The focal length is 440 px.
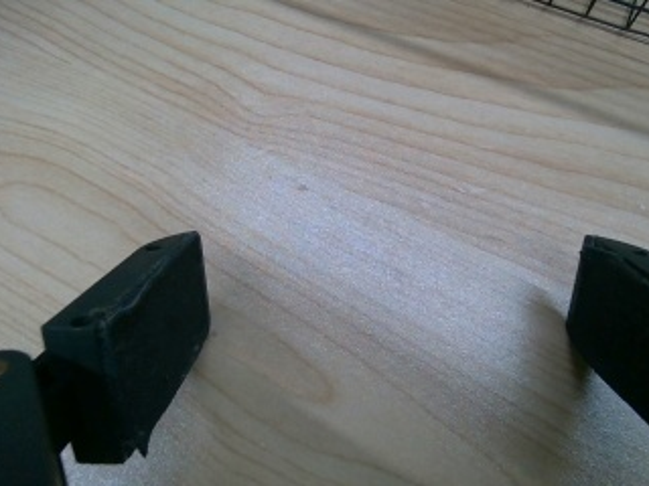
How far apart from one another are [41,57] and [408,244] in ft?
0.428

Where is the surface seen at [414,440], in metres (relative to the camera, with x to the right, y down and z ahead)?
(0.019, 0.040, 0.089)

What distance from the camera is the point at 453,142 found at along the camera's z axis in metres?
0.122

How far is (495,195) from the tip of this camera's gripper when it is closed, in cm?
3.5

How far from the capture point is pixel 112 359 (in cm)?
5.9

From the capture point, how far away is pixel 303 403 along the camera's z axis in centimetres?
9.3

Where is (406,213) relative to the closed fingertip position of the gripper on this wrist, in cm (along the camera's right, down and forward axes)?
(0.5, -1.4, 0.1)

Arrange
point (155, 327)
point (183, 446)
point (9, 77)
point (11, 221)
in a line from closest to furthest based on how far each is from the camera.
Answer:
point (155, 327) < point (183, 446) < point (11, 221) < point (9, 77)

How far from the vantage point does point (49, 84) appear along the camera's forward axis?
5.47 inches

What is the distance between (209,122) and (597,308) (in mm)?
109

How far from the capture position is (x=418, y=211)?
0.370 ft

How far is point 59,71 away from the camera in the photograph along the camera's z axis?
0.141 metres

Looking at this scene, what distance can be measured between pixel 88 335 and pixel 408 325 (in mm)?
65

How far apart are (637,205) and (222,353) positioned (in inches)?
4.36

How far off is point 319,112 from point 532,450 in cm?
10.1

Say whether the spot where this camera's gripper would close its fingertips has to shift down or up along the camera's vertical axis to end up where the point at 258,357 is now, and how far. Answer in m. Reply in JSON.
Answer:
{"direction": "down", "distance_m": 0.019}

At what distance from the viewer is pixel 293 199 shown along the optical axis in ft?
0.381

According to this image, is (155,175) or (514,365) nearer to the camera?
(514,365)

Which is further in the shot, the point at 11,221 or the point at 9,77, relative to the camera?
the point at 9,77

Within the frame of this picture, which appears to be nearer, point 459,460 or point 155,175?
point 459,460

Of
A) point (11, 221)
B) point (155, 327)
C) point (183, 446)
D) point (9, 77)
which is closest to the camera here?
point (155, 327)

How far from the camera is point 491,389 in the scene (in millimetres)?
92

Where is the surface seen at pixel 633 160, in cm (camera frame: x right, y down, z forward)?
(8.6, -2.3, 11.6)

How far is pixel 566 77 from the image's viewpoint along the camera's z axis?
0.429 feet

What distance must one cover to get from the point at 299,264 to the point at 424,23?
9.5 cm

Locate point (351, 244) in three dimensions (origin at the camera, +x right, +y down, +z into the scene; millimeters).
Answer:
(7, 0, 110)

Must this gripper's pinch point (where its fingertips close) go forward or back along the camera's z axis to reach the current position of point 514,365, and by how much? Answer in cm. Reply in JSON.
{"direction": "back", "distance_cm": 1.7}
